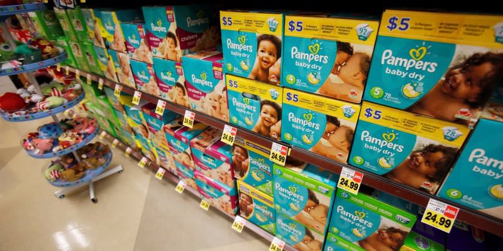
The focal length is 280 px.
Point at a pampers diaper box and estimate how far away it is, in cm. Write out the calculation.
Pixel: (405, 146)
Endpoints: (355, 135), (456, 156)
Span in pixels = √((456 - 355)² + (156 - 135)²) = 103 px
Actual span ≈ 34.8 cm
Depth = focal length · actual span / span in pixels = 280 · 34.8 / 103 = 94.6 cm
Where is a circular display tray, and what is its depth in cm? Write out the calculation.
Pixel: (66, 149)
Endpoints: (30, 155), (99, 131)
Span in pixels = √((99 - 30)² + (155 - 131)²) = 73 px
Actual span ≈ 53.5 cm
Depth = focal length · actual span / span in pixels = 280 · 53.5 / 73 = 205.2 cm
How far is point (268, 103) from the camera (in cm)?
121.9
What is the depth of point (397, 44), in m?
0.83
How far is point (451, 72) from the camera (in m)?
0.79
